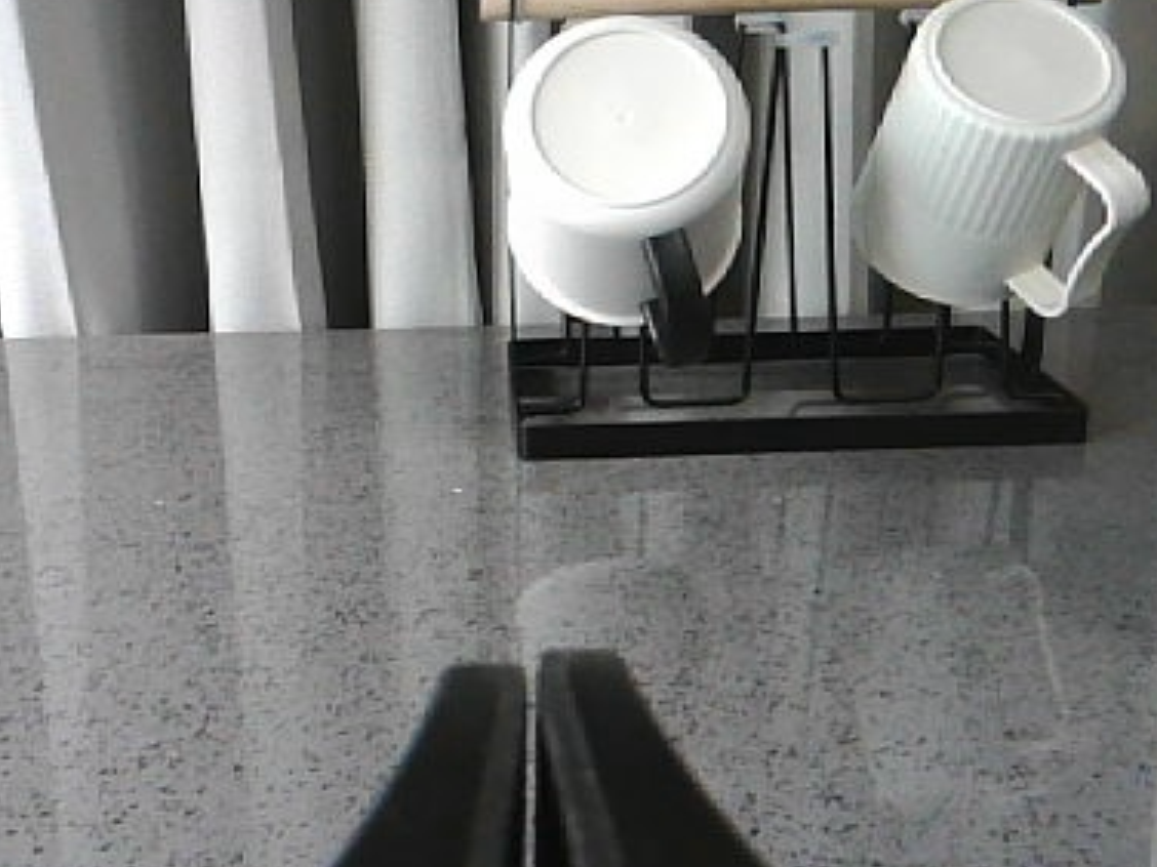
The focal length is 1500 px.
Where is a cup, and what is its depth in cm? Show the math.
Position in the image: (1007, 93)
Opposite edges: (959, 305), (1073, 13)
Apparent size = sqrt((1073 - 959)^2 + (305 - 13)^2) = 313 px
Actual size: about 11.7 cm
Distance from the camera = focal length * actual size / apparent size = 1500 * 11.7 / 313 = 56.1 cm
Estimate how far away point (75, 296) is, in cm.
77.7
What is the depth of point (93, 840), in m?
0.351
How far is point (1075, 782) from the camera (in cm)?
36.7
